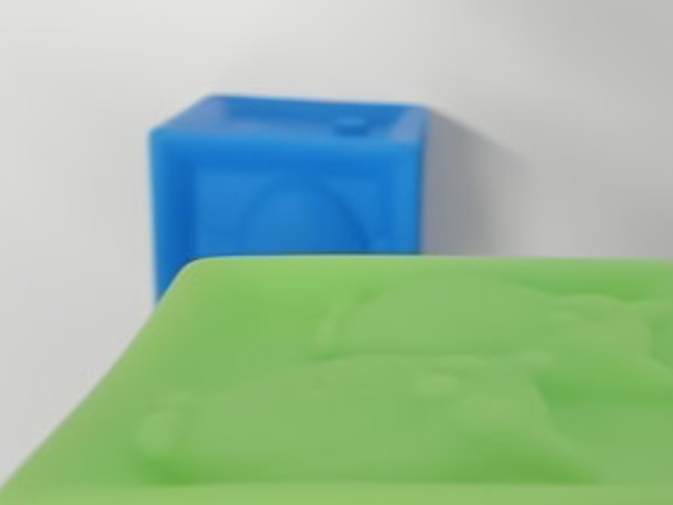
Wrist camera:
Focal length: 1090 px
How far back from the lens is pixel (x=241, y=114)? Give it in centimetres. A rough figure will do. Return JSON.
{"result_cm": 26}
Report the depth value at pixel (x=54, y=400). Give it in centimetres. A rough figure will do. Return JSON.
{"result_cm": 30}
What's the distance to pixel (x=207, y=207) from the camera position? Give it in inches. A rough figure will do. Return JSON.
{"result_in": 9}
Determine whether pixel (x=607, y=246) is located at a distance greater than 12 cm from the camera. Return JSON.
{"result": true}
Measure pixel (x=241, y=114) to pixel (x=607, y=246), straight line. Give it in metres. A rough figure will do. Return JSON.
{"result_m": 0.10}
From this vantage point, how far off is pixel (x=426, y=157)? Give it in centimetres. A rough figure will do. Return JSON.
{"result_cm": 27}
